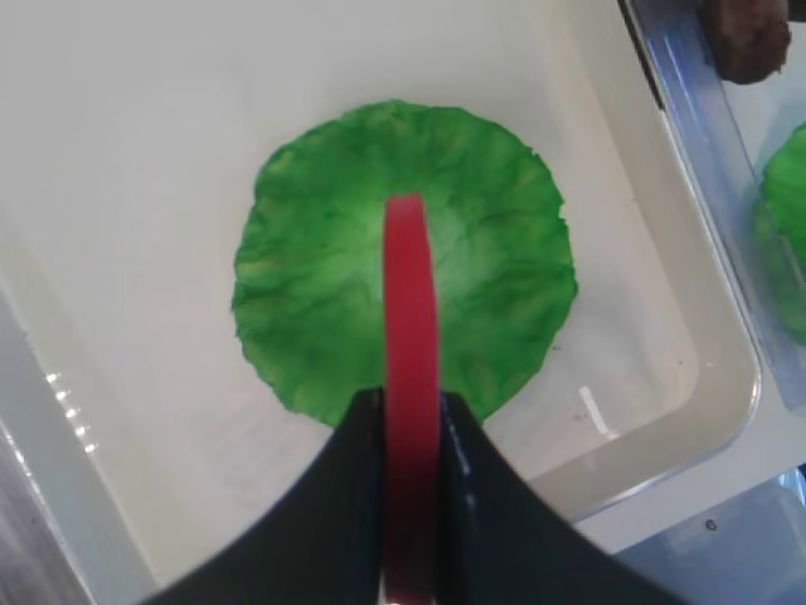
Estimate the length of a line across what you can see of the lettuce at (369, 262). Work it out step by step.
Actual size ≈ 11.8 cm
Opposite edges: (235, 265), (574, 259)
Size in the image = √((574 − 235)² + (265 − 259)²) = 339 px
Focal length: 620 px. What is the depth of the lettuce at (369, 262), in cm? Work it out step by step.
Distance = focal length × actual size / size in the image = 620 × 11.8 / 339 = 21.6 cm
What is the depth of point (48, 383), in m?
0.229
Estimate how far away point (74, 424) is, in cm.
23.1
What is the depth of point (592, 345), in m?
0.244
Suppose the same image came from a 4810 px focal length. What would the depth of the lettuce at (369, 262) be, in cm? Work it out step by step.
Distance = focal length × actual size / size in the image = 4810 × 11.8 / 339 = 167.4 cm
